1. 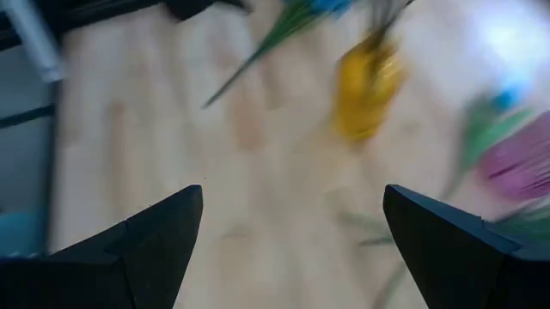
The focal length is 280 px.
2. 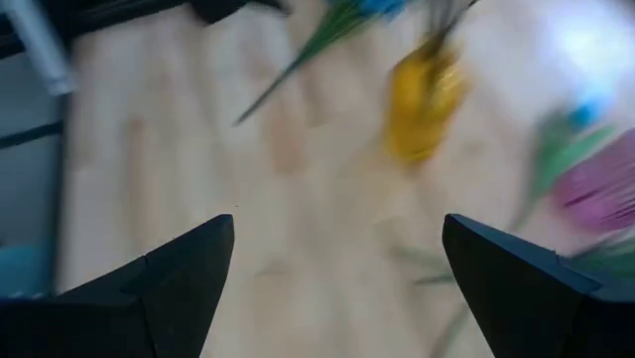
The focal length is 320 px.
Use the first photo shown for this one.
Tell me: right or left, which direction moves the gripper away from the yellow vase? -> left
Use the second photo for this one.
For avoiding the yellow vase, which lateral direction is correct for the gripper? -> left
